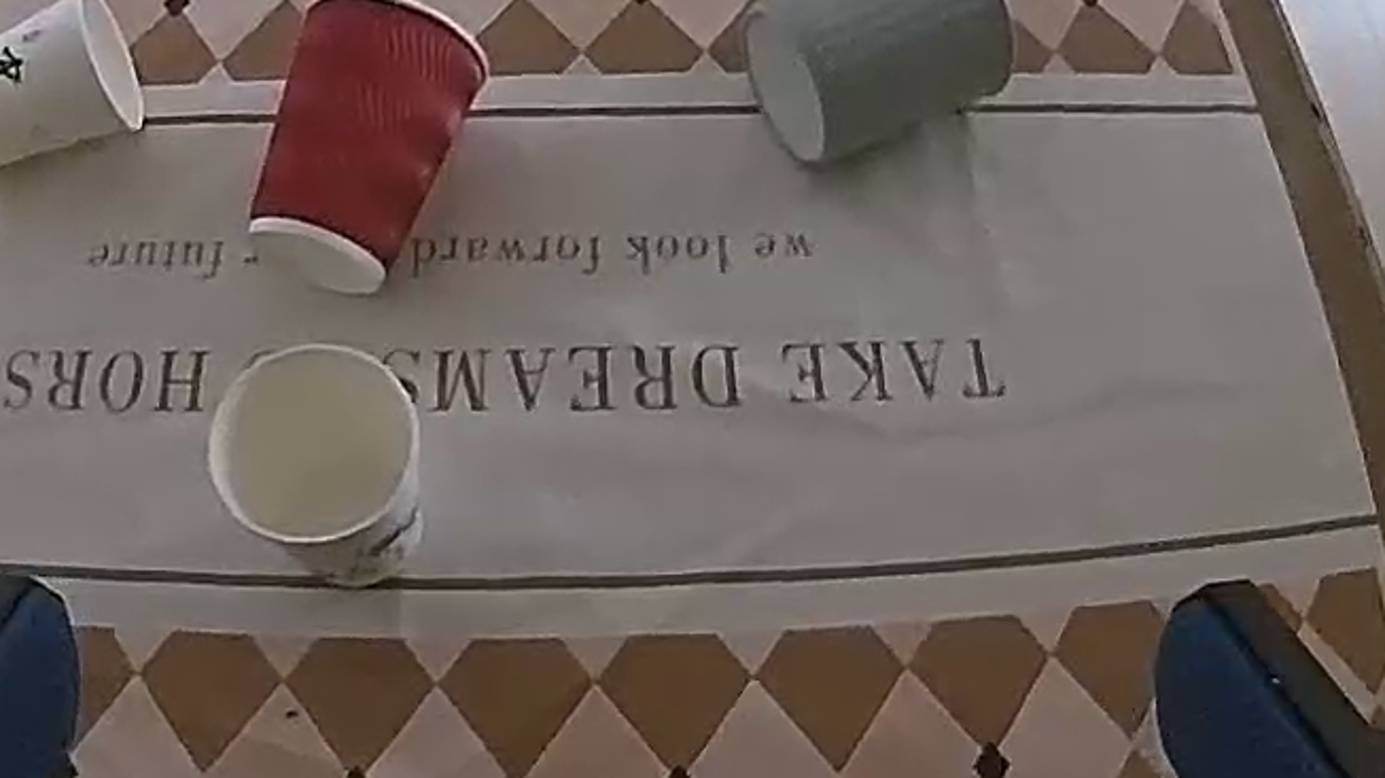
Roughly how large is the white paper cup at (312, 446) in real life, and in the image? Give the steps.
Real size ~ 7.3 cm
Edges: (310, 549), (316, 343)
Size in pixels = sqrt((316 - 310)**2 + (549 - 343)**2) = 206 px
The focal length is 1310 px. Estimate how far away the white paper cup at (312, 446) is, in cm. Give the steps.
Depth = focal length * real size / size in pixels = 1310 * 7.3 / 206 = 46.4 cm
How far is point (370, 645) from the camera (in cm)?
48.7
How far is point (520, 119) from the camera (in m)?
0.622
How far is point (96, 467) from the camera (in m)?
0.523
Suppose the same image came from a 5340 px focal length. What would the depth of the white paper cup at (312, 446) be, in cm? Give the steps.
Depth = focal length * real size / size in pixels = 5340 * 7.3 / 206 = 189.2 cm
